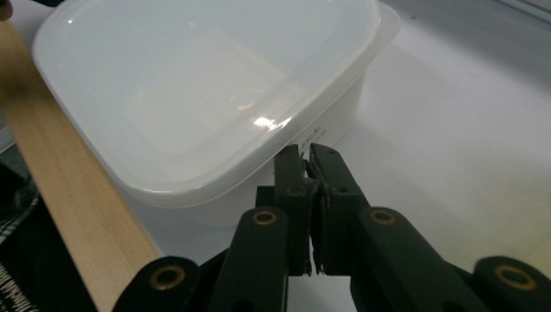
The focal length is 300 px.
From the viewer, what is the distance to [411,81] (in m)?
0.17

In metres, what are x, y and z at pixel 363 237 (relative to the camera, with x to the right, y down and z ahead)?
(0.019, 0.017, 0.064)

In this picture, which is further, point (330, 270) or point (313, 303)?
point (313, 303)

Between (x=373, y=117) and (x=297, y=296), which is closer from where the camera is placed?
(x=297, y=296)

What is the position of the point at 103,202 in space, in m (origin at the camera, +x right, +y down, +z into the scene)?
(-0.105, 0.029, 0.183)

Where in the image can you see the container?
(209, 91)

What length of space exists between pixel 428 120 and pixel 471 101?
0.03 metres

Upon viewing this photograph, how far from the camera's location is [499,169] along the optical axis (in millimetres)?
140

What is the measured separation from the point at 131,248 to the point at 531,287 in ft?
0.57

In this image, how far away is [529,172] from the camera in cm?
13.7

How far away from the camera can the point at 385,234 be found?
63mm

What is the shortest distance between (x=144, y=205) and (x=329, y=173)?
0.12 m

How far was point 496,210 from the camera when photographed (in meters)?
0.13

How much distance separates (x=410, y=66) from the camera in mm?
170

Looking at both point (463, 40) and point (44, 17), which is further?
point (44, 17)

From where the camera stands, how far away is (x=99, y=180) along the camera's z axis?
0.19 meters

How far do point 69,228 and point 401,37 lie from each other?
0.23 meters

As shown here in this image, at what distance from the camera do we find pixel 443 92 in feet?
0.53
